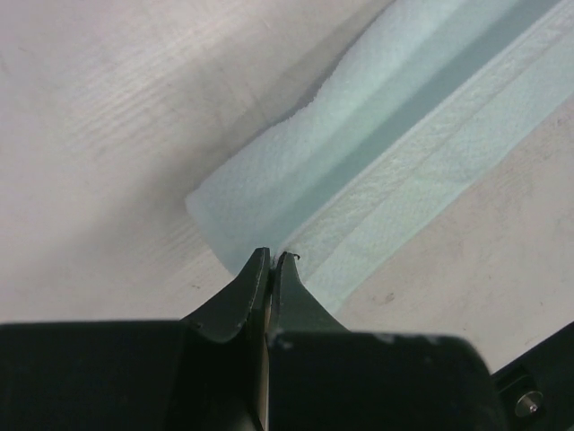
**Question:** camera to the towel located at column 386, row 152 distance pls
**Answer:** About 19.8 cm from the camera.

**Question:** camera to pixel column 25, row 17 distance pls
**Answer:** About 15.4 cm from the camera.

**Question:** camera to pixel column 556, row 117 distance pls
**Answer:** About 23.2 cm from the camera.

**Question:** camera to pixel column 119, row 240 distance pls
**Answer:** About 19.7 cm from the camera.

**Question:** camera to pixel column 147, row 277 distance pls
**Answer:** About 20.8 cm from the camera.

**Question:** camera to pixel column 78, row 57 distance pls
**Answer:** About 16.4 cm from the camera.

